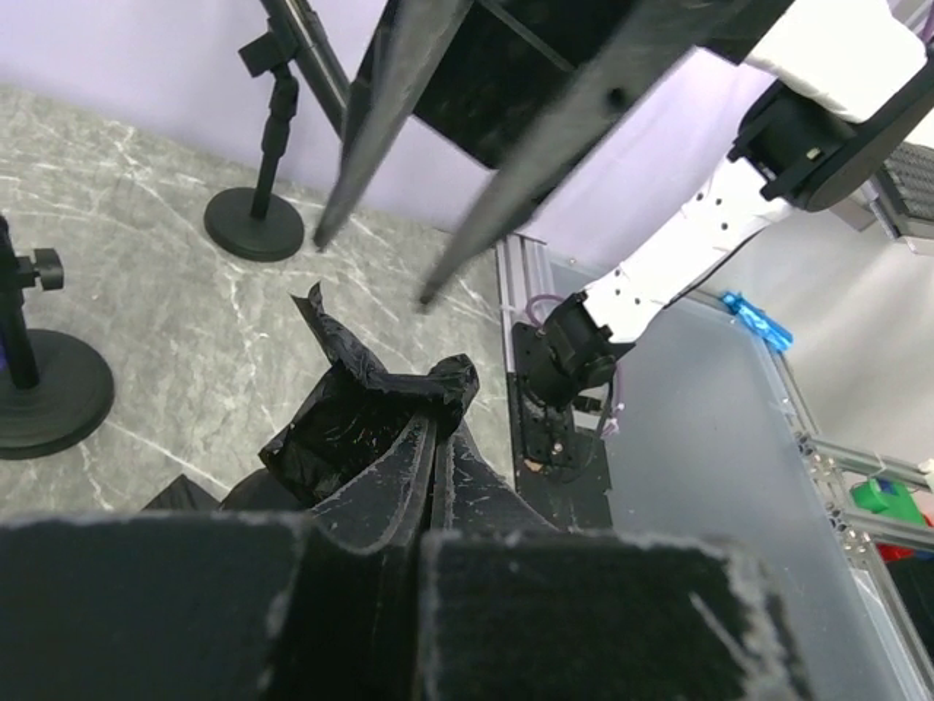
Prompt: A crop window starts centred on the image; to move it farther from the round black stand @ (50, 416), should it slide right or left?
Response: right

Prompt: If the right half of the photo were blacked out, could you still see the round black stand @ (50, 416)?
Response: yes

